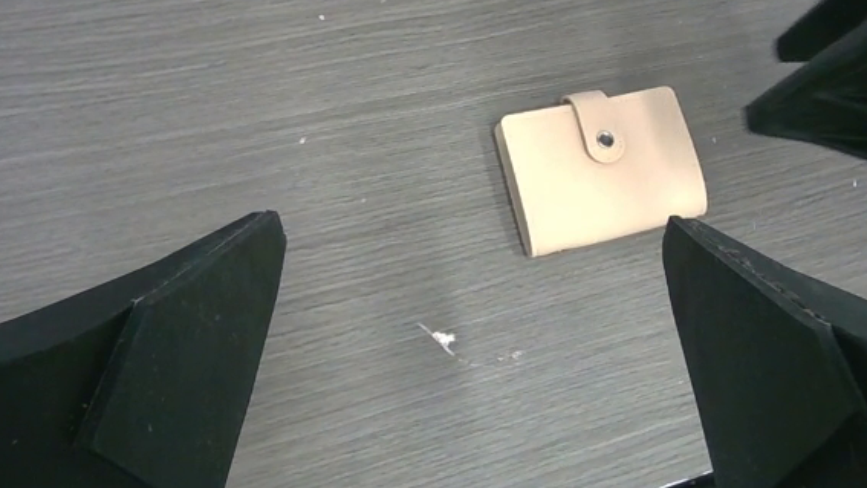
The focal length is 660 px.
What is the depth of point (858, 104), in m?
0.253
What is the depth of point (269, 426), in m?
0.312
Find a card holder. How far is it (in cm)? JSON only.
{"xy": [598, 152], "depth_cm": 35.3}
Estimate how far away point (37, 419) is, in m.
0.067
